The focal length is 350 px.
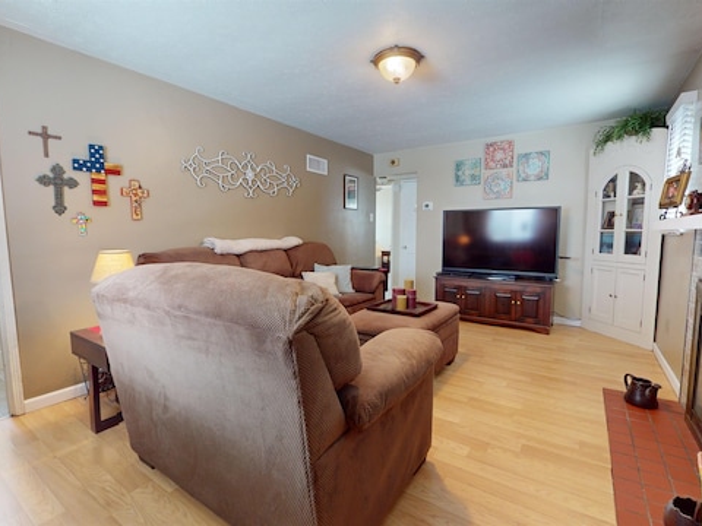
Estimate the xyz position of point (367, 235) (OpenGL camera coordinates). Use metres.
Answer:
(0.28, 0.43, -5.64)

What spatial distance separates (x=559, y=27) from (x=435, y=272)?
11.4 ft

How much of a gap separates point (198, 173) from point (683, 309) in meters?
4.04

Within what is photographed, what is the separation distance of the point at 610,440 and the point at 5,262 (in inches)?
144

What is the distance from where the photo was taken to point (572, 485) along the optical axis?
1581 millimetres

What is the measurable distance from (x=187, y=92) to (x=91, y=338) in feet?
7.20

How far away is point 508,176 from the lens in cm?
451

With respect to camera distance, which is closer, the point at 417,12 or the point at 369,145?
the point at 417,12

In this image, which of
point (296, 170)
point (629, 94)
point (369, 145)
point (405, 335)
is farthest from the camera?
point (369, 145)

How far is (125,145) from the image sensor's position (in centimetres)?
271

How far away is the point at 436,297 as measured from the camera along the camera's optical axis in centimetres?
454

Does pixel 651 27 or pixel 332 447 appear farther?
pixel 651 27

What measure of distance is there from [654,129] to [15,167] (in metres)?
5.10

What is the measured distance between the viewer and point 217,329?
1037 mm

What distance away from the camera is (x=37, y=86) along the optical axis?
7.48ft

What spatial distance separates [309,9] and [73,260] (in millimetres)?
2232

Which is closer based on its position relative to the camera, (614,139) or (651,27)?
(651,27)

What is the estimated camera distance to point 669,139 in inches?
122

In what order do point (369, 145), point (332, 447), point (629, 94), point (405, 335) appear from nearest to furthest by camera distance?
1. point (332, 447)
2. point (405, 335)
3. point (629, 94)
4. point (369, 145)

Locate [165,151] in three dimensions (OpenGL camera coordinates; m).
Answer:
(-1.53, 0.93, -2.96)

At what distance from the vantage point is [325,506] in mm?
1050

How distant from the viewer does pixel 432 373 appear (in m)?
1.58

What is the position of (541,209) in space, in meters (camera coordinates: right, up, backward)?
(2.18, 0.61, -4.00)
